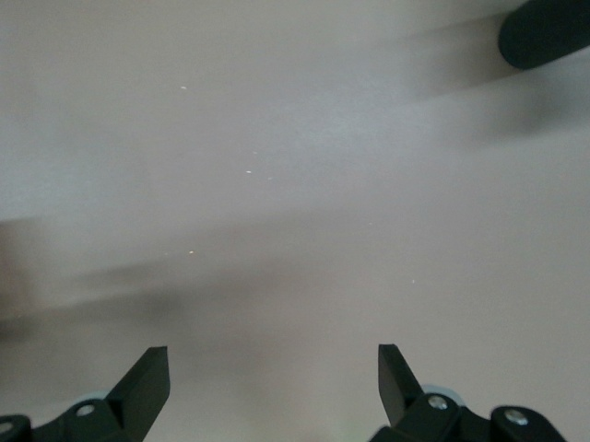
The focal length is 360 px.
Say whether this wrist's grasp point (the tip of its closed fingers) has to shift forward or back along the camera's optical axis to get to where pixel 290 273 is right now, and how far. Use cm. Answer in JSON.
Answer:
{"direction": "forward", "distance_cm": 46.4}

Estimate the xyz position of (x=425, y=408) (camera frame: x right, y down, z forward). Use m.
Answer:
(0.038, 0.055, 0.104)

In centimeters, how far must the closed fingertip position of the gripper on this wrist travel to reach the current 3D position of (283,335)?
50.3

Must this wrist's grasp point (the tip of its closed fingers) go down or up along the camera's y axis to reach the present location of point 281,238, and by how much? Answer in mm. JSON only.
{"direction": "up", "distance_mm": 31}

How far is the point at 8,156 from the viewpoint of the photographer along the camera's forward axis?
0.604 metres

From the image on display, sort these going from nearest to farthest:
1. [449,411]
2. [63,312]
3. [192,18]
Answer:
[449,411] < [192,18] < [63,312]

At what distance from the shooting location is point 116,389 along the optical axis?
130mm

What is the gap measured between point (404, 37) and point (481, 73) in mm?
138

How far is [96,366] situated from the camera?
26.08 inches

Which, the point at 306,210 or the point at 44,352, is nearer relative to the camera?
the point at 306,210

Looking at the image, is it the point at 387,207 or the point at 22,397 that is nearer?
the point at 387,207

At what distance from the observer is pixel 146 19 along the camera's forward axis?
0.567m

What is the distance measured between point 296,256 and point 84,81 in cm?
45.8

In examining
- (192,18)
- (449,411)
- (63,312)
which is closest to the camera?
(449,411)

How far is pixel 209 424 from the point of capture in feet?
2.218

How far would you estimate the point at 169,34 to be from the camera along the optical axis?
0.570 meters

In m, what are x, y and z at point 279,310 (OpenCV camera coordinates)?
(-0.031, 0.158, 0.638)

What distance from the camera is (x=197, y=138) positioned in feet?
1.951

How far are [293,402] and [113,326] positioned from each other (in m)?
0.362

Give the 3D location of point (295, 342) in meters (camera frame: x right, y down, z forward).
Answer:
(-0.003, 0.218, 0.647)

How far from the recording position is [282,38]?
568 mm

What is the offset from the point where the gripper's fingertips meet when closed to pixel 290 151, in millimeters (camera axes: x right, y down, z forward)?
(0, -178, 431)

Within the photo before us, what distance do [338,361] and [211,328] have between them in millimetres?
240

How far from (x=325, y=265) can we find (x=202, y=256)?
8.54 inches

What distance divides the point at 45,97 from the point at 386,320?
69.7cm

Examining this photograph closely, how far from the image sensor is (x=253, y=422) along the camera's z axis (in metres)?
0.674

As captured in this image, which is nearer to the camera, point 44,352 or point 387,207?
point 387,207
